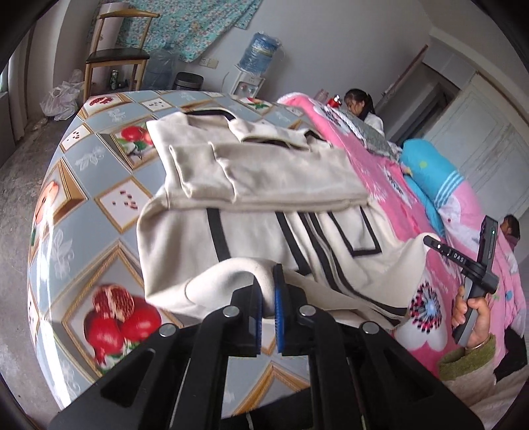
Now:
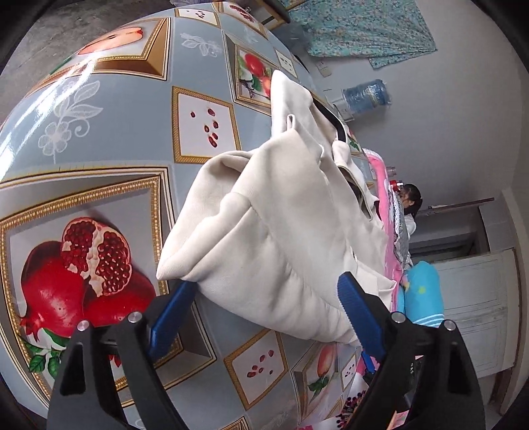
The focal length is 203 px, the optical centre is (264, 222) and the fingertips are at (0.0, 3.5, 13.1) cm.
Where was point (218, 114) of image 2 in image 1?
[127, 189]
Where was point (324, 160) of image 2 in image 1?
[220, 149]
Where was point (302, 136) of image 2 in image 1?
[187, 152]
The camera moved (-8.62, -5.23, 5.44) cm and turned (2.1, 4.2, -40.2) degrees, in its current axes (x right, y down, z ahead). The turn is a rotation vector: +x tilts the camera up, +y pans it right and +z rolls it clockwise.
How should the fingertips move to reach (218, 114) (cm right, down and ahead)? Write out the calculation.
Match in image 1: (127, 189)
Lens distortion: too large to triangulate
Estimated depth ≈ 15.9 cm
Right of the camera ≈ -4.1 cm
Down from the camera ≈ -9.6 cm
Offset = (right, down, depth) - fingertips = (-4.1, -9.6, 15.9) - (0.0, 3.5, 13.1) = (-4.1, -13.1, 2.8) cm
If I closed now, would that point be between the fingertips? no
